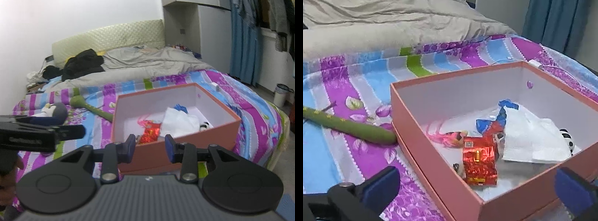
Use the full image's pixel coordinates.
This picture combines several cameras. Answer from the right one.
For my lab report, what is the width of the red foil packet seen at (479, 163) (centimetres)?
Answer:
5.8
